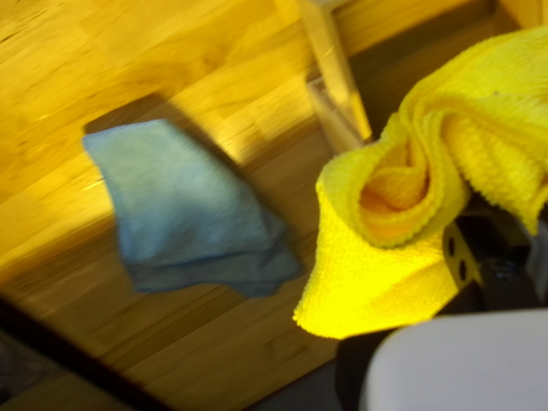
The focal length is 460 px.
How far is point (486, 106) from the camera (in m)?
0.123
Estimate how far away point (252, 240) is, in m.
0.504
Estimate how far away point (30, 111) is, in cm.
40.5
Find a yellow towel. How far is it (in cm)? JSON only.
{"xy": [485, 121], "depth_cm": 12.4}
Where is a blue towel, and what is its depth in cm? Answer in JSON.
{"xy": [199, 232], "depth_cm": 47.4}
